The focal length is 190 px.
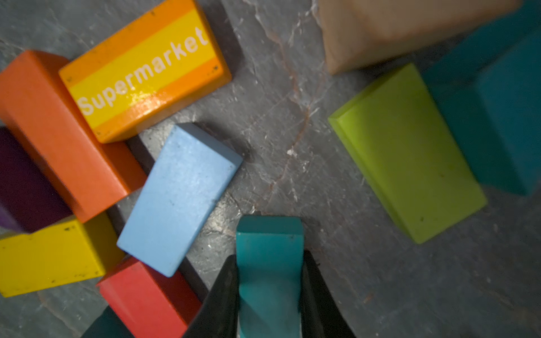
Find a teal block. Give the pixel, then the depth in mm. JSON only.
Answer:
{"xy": [268, 235], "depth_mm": 79}

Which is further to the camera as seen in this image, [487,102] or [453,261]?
[453,261]

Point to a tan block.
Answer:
(394, 28)

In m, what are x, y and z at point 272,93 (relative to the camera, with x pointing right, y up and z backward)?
(0.003, 0.028, -0.081)

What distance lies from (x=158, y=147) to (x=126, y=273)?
0.186ft

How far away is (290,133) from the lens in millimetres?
85

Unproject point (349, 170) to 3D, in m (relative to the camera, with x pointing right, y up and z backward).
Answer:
(0.039, -0.003, -0.087)

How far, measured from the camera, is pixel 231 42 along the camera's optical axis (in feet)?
0.255

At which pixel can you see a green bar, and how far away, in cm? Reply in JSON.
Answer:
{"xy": [406, 155], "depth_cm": 7.0}

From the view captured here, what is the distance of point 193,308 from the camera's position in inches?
3.95

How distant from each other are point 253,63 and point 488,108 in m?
0.076

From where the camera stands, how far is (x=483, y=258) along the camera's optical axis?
94 millimetres

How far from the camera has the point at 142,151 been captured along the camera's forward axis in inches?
3.52

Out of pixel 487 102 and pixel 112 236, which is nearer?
pixel 487 102

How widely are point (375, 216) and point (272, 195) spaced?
51mm

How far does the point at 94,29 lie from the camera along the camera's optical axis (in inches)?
3.13

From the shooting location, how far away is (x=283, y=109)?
0.271 ft

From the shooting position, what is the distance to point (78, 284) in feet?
0.358

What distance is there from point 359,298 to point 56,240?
15.1 centimetres

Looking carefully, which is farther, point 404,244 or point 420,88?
point 404,244
